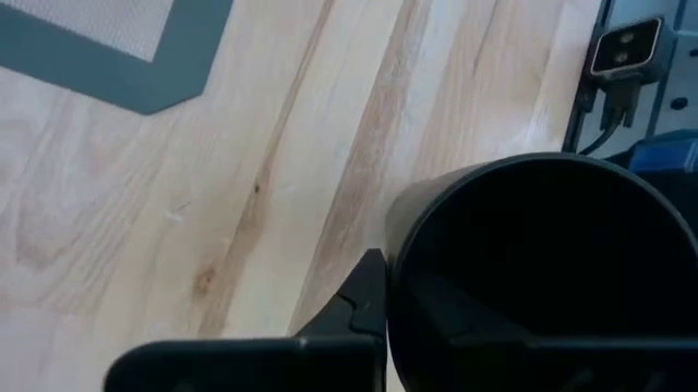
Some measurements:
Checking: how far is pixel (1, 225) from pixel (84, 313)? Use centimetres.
5.1
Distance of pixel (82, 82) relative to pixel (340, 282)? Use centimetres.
16.9
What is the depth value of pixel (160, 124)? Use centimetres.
17.6
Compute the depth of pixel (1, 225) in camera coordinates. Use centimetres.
15.1
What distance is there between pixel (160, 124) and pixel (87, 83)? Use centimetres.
3.4
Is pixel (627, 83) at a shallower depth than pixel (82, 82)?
no
